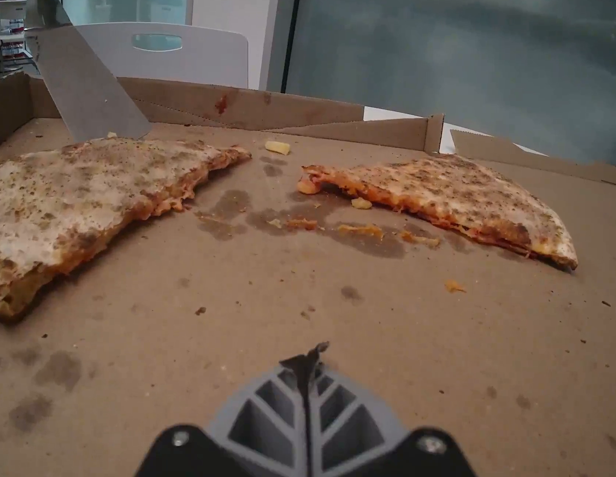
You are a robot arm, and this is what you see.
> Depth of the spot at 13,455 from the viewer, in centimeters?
7.8
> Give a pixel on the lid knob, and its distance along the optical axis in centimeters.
Not in this picture
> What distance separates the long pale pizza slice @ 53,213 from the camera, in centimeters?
15.6
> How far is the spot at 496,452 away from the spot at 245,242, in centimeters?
14.5
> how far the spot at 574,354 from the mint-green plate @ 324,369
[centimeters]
Mint-green plate not found
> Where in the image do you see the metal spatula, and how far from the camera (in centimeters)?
87,85, 25.8 cm
